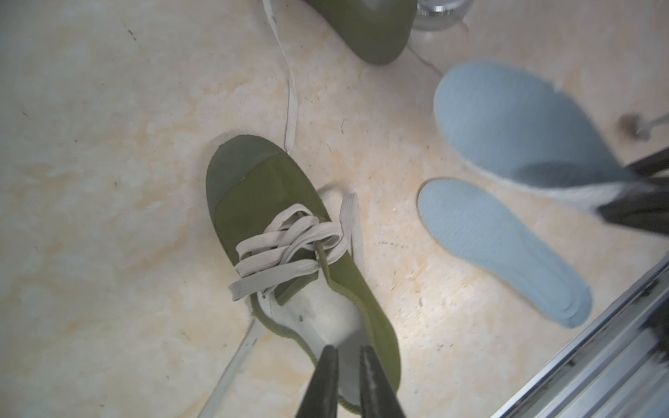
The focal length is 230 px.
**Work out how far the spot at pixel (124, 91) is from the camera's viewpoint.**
9.5 inches

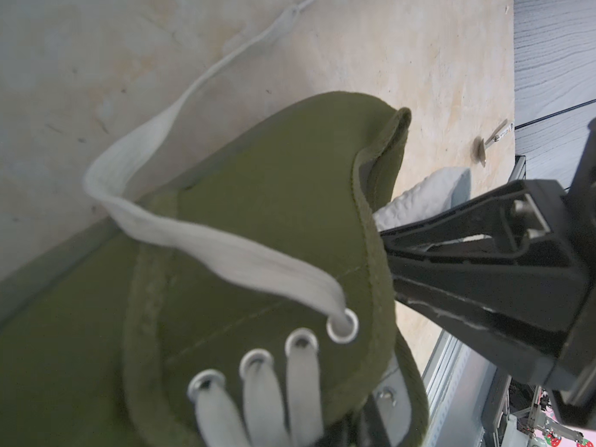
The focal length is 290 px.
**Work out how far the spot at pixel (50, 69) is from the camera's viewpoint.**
4.3 inches

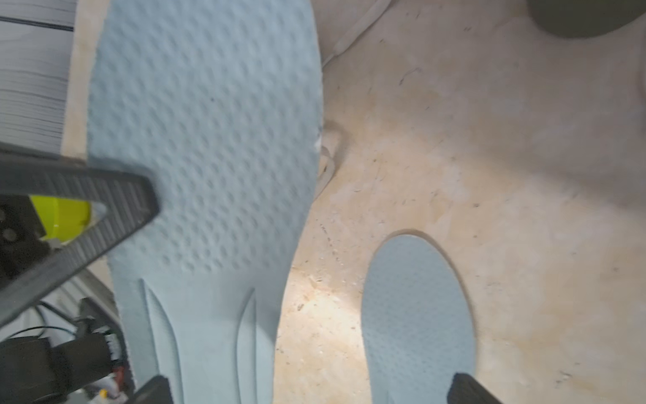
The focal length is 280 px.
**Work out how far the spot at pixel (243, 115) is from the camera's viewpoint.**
3.6 inches

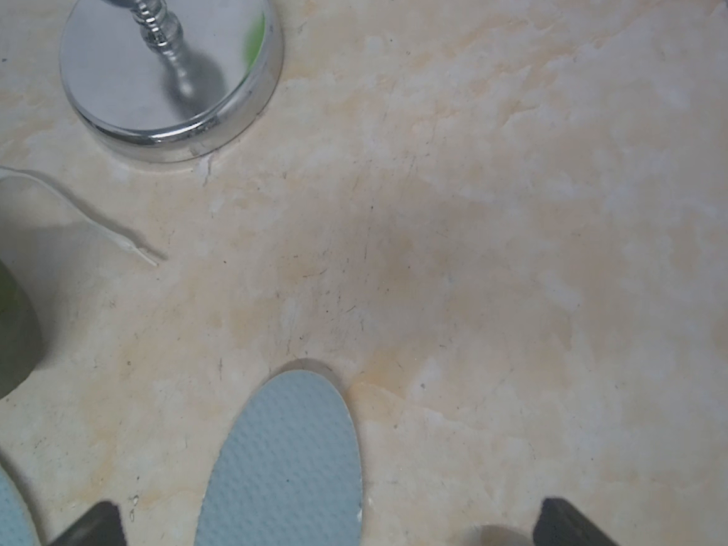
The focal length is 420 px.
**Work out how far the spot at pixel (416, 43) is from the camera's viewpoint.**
10.8 inches

